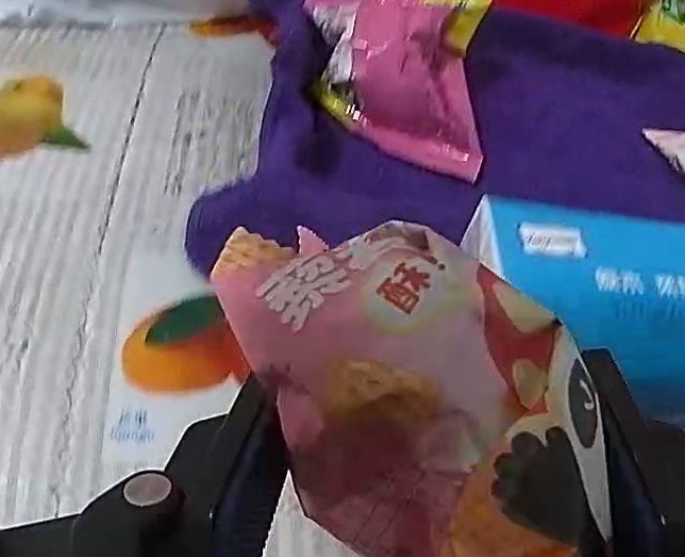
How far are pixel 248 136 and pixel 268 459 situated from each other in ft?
0.842

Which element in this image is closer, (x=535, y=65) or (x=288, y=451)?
(x=288, y=451)

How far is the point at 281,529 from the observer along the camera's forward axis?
8.60 inches

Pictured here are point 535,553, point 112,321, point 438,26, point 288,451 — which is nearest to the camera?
point 535,553

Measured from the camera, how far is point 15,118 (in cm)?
31.1

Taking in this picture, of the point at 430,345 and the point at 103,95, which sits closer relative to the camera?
the point at 430,345

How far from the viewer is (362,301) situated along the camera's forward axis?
0.325ft

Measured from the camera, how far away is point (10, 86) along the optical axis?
1.061ft

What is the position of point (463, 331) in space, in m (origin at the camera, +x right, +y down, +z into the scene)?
(0.018, 0.008, 0.095)

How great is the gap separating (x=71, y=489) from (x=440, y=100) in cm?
24.8

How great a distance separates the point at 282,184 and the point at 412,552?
7.58 inches

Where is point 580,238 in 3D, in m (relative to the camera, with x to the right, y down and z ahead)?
(0.093, -0.015, 0.245)

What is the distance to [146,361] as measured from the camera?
0.247 metres

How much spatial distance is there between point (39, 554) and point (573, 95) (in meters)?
0.418

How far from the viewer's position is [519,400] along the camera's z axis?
0.090 m

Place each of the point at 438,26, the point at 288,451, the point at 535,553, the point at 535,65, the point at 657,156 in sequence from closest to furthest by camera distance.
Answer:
1. the point at 535,553
2. the point at 288,451
3. the point at 438,26
4. the point at 657,156
5. the point at 535,65

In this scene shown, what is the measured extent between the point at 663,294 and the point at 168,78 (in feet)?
0.920

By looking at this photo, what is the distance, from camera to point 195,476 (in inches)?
3.40

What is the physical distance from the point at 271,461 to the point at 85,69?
316mm

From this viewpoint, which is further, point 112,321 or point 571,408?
point 112,321

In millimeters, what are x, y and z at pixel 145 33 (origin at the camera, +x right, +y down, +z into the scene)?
(-126, -147, 373)

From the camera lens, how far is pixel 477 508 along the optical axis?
0.274 feet

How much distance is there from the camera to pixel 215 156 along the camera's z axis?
1.045ft
